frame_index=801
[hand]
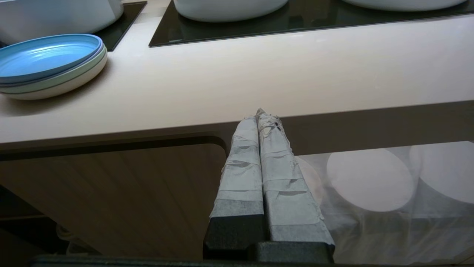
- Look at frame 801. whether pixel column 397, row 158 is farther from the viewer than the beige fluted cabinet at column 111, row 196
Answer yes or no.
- yes
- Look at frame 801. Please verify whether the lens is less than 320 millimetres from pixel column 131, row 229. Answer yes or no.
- no
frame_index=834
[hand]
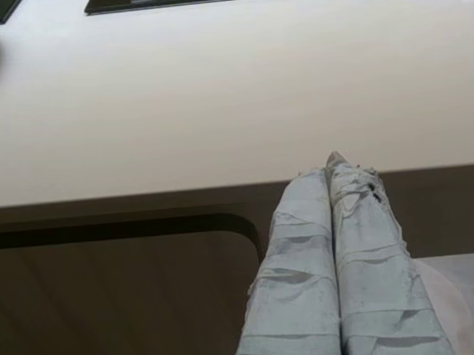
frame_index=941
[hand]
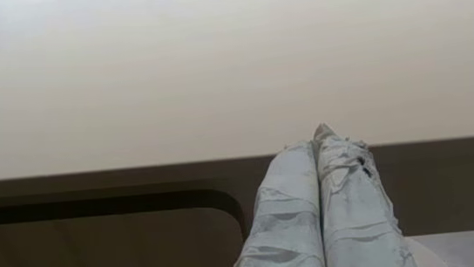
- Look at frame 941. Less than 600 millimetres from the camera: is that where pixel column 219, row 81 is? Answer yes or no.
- yes
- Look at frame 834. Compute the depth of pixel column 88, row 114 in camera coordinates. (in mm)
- Measured from the camera, pixel column 88, row 114 is 405 millimetres away.
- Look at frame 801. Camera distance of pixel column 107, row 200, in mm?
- The z-distance from the camera to pixel column 107, row 200 is 443 millimetres.
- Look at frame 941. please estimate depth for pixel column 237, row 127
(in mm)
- Pixel column 237, row 127 is at a depth of 340 millimetres.
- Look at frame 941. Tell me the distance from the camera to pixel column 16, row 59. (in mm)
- Looking through the camera, pixel column 16, row 59 is about 440 millimetres away.
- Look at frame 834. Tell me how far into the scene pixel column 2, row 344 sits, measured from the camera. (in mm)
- The image puts pixel column 2, row 344 at a depth of 440 millimetres.
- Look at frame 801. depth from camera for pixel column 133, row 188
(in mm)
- The scene depth at pixel column 133, row 188 is 416 millimetres.
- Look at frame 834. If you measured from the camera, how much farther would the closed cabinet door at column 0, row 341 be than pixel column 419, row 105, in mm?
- Behind pixel column 419, row 105, at a greater camera distance, sits the closed cabinet door at column 0, row 341, by 83 millimetres.
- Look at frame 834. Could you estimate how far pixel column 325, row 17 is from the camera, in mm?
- Pixel column 325, row 17 has a depth from the camera of 471 millimetres.
